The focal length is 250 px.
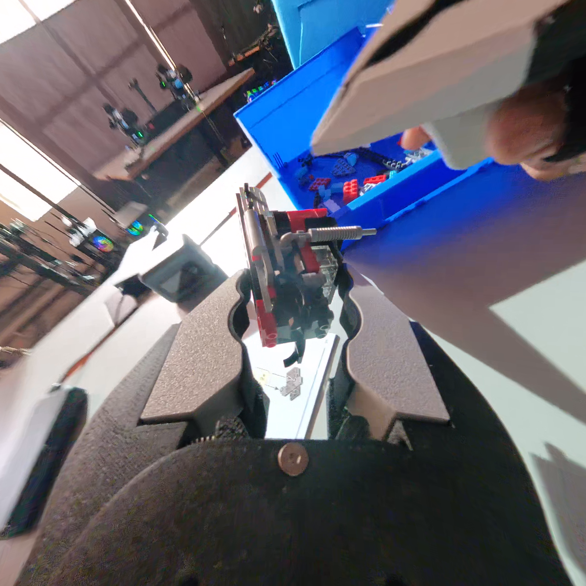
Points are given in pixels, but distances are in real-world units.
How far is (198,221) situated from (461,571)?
1.661 feet

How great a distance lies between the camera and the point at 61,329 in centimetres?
44.5

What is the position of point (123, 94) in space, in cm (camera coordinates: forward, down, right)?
(267.4, -215.6, -184.7)

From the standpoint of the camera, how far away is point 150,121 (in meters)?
1.91

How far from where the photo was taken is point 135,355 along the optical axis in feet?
1.01

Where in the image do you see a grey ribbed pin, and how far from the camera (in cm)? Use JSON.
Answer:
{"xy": [336, 234], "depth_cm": 12.3}

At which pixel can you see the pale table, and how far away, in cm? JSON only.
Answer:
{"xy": [523, 333], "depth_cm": 15.4}

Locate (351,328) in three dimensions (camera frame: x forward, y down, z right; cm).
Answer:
(10.1, 1.5, 2.4)

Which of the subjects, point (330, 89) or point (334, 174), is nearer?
point (334, 174)

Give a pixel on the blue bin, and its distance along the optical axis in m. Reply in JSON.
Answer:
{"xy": [285, 127], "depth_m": 0.399}

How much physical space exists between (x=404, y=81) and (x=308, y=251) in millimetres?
70

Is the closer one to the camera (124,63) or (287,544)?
(287,544)

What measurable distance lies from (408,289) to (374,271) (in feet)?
0.12

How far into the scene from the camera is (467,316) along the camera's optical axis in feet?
0.57

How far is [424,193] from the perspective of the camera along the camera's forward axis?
0.22 meters

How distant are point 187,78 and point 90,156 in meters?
1.50

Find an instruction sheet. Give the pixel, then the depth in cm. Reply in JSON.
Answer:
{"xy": [294, 383], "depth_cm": 19.8}

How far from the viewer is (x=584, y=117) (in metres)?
0.07

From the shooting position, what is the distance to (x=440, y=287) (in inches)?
7.61

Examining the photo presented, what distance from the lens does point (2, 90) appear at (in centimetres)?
211.0

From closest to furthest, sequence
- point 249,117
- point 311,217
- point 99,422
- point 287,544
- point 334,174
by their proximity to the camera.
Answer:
point 287,544 < point 99,422 < point 311,217 < point 334,174 < point 249,117
